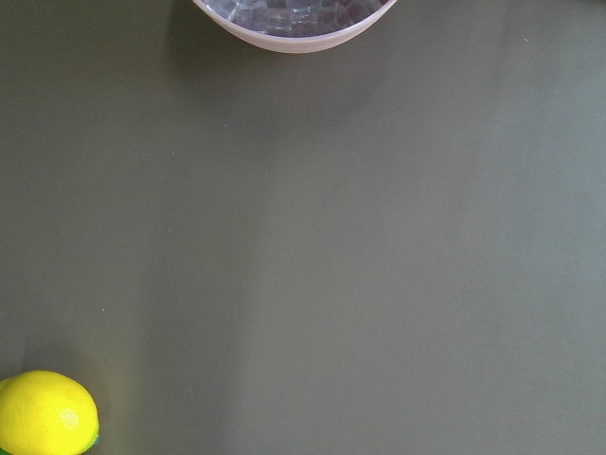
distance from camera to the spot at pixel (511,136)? About 0.404 m
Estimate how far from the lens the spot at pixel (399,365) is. About 0.405 m
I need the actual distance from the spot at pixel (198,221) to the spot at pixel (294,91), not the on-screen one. About 0.148 m
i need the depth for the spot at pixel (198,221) About 0.403 m
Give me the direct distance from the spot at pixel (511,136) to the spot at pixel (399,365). About 0.235 m
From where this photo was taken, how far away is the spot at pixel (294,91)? About 0.402 m
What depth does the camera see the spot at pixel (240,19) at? About 0.352 m
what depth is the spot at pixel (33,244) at About 0.402 m
